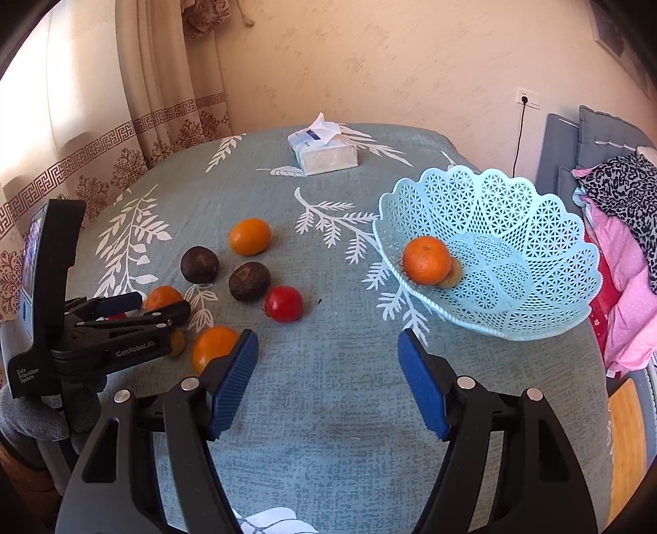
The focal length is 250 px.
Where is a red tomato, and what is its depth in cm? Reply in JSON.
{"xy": [283, 303], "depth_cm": 18.7}
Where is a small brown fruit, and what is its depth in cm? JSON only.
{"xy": [249, 280], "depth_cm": 20.4}
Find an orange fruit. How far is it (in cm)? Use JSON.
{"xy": [425, 260], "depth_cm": 17.2}
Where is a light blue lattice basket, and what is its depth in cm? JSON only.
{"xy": [530, 282], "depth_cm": 18.3}
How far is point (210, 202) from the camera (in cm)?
35.7
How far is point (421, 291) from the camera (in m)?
0.176
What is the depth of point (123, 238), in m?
0.323
